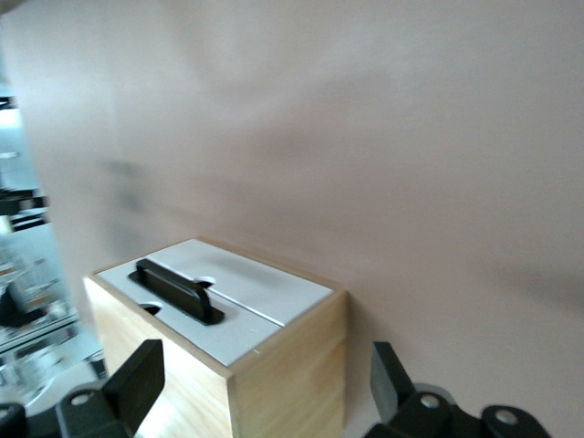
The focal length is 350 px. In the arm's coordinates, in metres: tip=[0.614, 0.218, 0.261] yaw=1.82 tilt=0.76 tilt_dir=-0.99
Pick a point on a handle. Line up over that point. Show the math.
Handle: at (174, 290)
Going straight down, the gripper lands at: (458, 212)
Offset right in the image ≈ -0.276 m
Offset up in the image ≈ -0.122 m
Image right, in the arm's axes = (cos(yaw), sin(yaw)) = (cos(1.82), sin(1.82)) = (-0.247, 0.969)
Image up, in the arm's axes = (-sin(yaw), cos(yaw)) = (-0.969, -0.247)
Move = offset right · image right + offset up · image up = -0.276 · (-0.247, 0.969) + (-0.122) · (-0.969, -0.247) = (0.186, -0.237) m
New position = tip + move = (0.614, 0.218) + (0.186, -0.237) = (0.800, -0.019) m
Length of the move = √(0.186² + (-0.237)²) = 0.301 m
Lined up before the move (within 0.02 m)? 0.301 ≥ 0.02, so no
